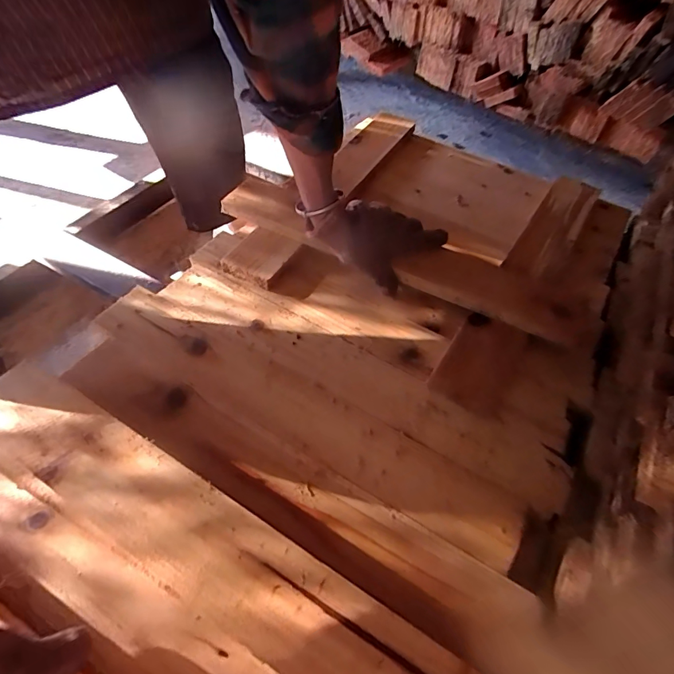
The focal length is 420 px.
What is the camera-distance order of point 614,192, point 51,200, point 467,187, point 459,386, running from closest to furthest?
point 459,386, point 467,187, point 51,200, point 614,192

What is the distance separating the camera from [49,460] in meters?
0.358

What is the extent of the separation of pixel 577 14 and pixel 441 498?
96.0 cm

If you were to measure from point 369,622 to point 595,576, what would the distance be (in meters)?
0.198

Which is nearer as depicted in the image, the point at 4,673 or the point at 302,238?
the point at 4,673

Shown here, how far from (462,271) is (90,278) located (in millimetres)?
609

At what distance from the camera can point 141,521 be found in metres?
0.333

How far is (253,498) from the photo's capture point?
383mm

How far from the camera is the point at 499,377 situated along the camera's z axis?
0.474 m

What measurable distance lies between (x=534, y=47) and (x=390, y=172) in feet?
1.632

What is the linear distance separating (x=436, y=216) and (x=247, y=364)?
38.9 centimetres

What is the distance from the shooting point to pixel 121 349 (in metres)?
0.473

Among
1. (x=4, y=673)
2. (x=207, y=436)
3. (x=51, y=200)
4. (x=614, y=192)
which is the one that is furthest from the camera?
(x=614, y=192)

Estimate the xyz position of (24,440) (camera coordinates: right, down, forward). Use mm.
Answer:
(-268, 89, 364)

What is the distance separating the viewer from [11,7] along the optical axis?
0.393 m

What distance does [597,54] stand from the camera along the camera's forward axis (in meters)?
0.846

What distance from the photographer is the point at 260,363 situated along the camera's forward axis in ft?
1.562

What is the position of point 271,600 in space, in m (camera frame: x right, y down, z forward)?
(-0.047, 0.190, 0.306)

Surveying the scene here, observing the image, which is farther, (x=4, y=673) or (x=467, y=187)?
(x=467, y=187)

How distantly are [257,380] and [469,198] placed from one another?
0.474 m

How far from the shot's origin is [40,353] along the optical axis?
73.8 centimetres

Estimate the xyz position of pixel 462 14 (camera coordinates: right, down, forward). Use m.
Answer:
(0.283, -0.727, 0.955)

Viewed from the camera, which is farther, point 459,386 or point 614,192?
point 614,192
